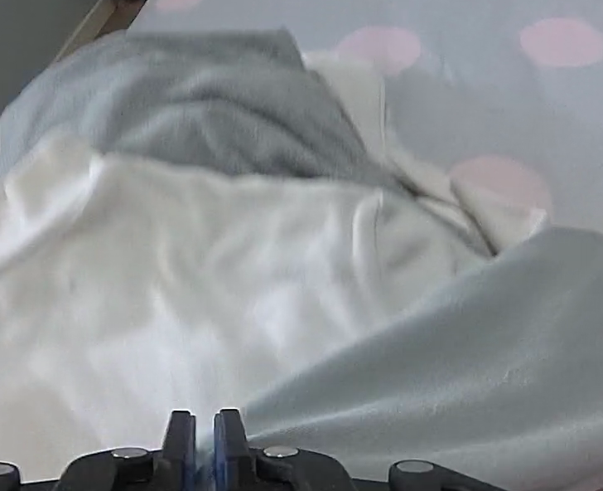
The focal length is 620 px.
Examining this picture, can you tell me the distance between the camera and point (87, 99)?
0.899 ft

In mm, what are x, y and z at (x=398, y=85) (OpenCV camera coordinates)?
(73, -118, 446)

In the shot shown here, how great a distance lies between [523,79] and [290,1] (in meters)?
0.258

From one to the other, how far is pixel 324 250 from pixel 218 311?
0.042 meters

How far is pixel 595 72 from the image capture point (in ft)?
1.342

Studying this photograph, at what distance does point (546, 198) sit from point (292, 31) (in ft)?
0.945

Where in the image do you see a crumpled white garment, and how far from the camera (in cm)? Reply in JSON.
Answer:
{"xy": [84, 289], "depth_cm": 21.3}

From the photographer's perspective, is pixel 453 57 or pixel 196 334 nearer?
pixel 196 334

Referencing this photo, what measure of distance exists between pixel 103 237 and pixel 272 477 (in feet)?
0.473

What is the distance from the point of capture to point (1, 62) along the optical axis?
1431mm

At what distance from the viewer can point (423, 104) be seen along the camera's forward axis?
0.425 metres

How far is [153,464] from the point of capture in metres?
0.100

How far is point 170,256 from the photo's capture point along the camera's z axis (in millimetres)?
218

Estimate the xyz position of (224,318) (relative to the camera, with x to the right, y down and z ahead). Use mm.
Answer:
(-25, 24, 205)

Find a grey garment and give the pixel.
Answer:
(207, 97)

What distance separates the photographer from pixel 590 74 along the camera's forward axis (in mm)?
410

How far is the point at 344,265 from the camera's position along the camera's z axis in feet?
0.702
